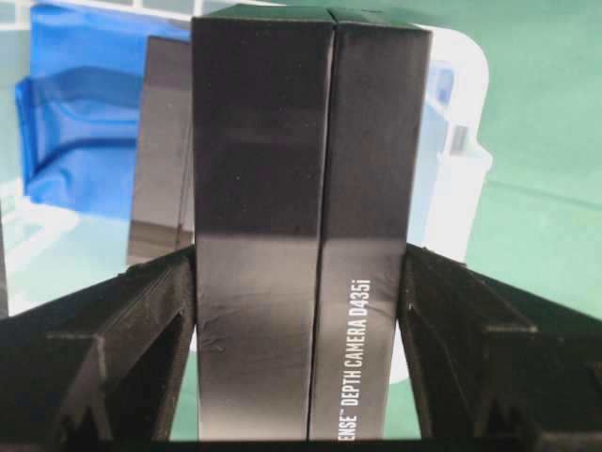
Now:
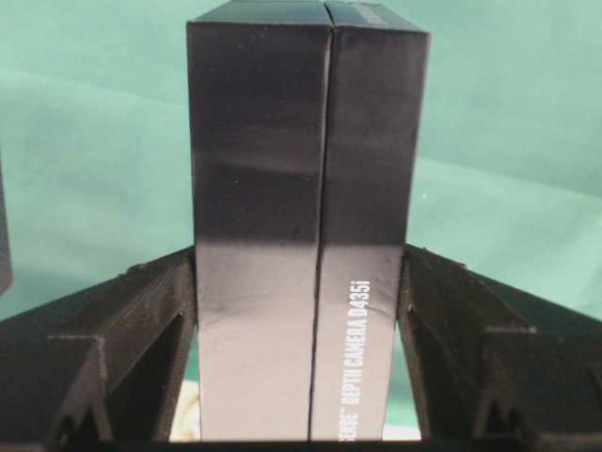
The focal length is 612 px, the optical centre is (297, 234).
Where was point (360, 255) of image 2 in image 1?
moved
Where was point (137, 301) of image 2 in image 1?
on the gripper
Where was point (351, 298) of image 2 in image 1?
moved
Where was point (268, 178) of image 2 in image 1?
moved
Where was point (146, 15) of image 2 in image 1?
hidden
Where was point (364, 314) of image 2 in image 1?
moved
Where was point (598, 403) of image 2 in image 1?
on the gripper
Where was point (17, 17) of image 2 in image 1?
hidden
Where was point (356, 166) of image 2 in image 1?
moved
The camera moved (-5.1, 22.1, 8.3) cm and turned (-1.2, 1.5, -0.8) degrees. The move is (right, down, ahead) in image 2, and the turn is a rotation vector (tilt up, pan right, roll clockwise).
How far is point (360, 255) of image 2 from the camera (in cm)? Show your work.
Same point in image 1: it moved, so can't triangulate
Estimated depth ≈ 13.9 cm
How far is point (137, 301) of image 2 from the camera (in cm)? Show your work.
Same point in image 1: it moves with the camera, so can't triangulate
Estimated depth ≈ 10.9 cm
